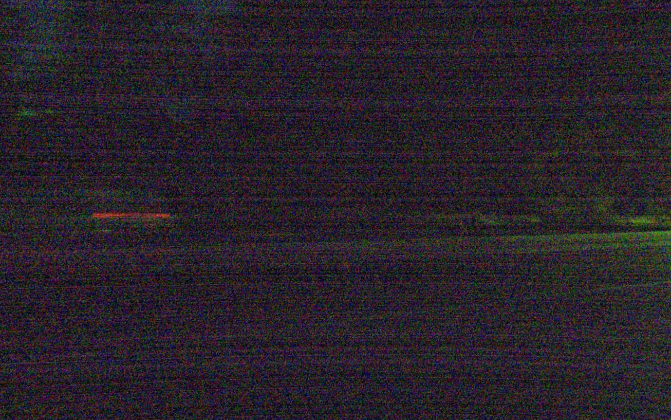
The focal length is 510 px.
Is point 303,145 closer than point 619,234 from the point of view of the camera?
No

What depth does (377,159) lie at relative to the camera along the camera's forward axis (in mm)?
35650

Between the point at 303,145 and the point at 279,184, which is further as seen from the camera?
the point at 279,184

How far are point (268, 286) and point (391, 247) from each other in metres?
1.79

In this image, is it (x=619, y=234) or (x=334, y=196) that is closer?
(x=619, y=234)

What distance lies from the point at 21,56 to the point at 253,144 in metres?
37.2

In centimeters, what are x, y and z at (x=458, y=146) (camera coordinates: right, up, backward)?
(803, 398, -3234)

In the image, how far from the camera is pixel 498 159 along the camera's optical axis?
36.2 m

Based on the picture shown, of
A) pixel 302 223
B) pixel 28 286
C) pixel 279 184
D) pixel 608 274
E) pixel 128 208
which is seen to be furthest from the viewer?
pixel 279 184

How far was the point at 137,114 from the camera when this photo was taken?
5433cm

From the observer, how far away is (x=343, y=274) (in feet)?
23.6

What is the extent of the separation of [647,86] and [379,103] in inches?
727

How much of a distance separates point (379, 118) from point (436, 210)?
756cm

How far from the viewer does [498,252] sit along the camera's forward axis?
319 inches

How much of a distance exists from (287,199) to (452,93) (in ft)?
40.9

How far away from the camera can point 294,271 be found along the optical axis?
7360 millimetres

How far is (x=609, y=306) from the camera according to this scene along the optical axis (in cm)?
654

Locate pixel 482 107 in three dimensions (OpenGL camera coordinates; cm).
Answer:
(1017, 679, -3388)

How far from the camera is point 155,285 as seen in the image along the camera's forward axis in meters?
6.23

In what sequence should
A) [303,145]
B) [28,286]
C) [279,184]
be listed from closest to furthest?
[28,286] → [303,145] → [279,184]

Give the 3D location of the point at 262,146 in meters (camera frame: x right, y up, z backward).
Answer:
(-7.22, 6.11, -51.61)

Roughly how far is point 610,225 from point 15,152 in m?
42.2

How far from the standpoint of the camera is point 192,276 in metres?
6.40
